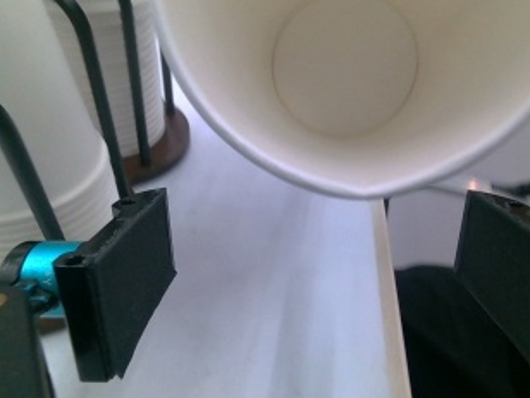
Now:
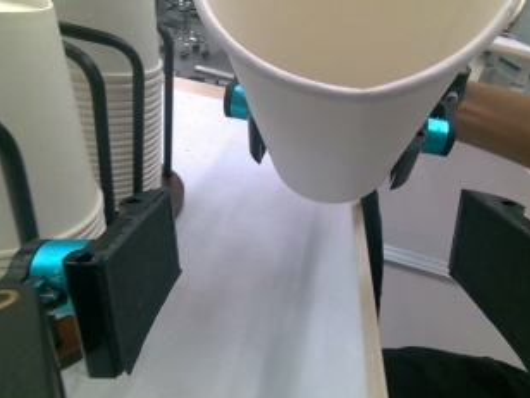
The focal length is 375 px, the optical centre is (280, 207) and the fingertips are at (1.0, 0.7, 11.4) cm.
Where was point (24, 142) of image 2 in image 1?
[15, 99]
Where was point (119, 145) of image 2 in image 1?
[116, 90]
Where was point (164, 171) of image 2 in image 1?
[166, 109]
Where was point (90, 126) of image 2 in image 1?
[81, 72]
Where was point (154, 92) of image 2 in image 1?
[145, 27]
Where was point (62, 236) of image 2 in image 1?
[70, 194]
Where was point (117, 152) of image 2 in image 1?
[115, 97]
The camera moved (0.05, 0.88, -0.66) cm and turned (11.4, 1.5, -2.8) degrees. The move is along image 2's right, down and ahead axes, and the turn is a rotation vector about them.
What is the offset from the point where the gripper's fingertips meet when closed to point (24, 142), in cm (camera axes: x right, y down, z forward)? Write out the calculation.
In image 1: (15, 99)
Lens distortion: small
Without the rotation = (15, 99) rotated by (-11.4, -1.5, 2.8) degrees = (15, 163)
Shift in y = 163 − 142 = 21 px
Pixels from centre = 163 − 207 = -44 px
Depth = (focal length × move down − pixels from centre × move ahead) ÷ shift = (375 × 0.88 − (-44) × (-0.66)) ÷ 21 = (330 − 29.04) ÷ 21 = 300.96 ÷ 21 = 14.3 cm
Right of the camera = (x − centre x) × depth ÷ focal length = (24 − 280) × 14.3 ÷ 375 = -9.8 cm
Down from the camera = (y − centre y) × depth ÷ focal length = (142 − 207) × 14.3 ÷ 375 = -2.5 cm
Offset = (right, down, depth) − fingertips = (-9.8, -2.5, 14.3) − (1.0, 0.7, 11.4) = (-10.8, -3.2, 2.9) cm
Is that point where the fingertips would close? no
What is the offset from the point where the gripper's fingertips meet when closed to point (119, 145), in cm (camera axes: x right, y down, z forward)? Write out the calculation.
In image 1: (116, 90)
Lens distortion: small, but the parallax is too slight for a reliable depth
Estimated depth ≈ 23.3 cm
Right of the camera = (x − centre x) × depth ÷ focal length = (119 − 280) × 23.3 ÷ 375 = -10.0 cm
Down from the camera = (y − centre y) × depth ÷ focal length = (145 − 207) × 23.3 ÷ 375 = -3.9 cm
Offset = (right, down, depth) − fingertips = (-10.0, -3.9, 23.3) − (1.0, 0.7, 11.4) = (-11.0, -4.6, 11.9) cm
Is that point where the fingertips would close? no
